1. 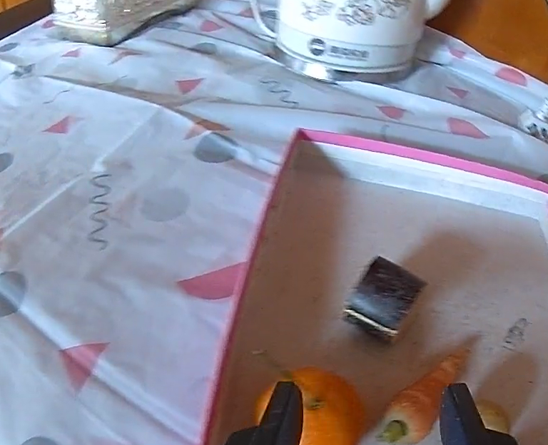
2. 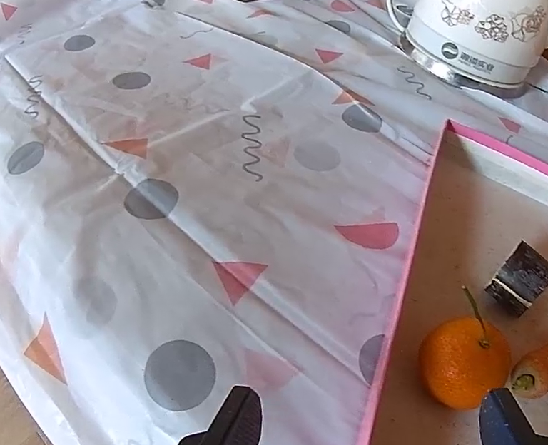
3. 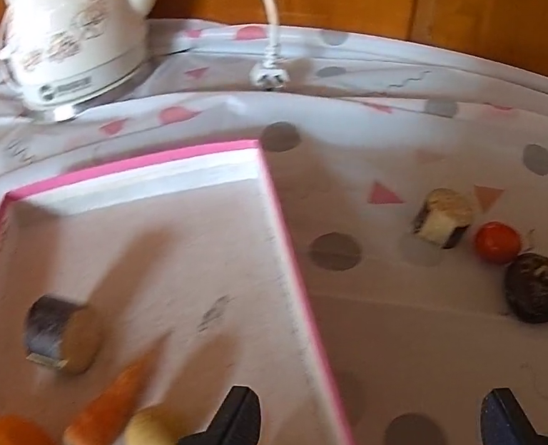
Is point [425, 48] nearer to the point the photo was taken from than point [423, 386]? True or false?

false

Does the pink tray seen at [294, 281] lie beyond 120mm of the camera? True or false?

true

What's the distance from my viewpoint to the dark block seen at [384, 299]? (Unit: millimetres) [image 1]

178

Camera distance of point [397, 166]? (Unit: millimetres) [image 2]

287

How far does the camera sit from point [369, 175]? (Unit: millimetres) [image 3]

306

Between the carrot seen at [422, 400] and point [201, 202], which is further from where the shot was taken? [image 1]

point [201, 202]

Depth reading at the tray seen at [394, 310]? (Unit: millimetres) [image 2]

168

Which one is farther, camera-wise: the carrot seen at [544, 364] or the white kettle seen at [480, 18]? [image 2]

white kettle

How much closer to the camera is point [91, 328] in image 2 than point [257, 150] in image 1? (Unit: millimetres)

121

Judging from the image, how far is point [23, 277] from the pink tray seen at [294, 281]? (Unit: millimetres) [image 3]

177

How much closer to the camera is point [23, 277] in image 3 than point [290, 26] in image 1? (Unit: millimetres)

149

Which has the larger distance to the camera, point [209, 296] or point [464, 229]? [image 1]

point [464, 229]

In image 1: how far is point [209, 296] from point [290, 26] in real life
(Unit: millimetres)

291

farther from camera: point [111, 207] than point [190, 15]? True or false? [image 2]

false

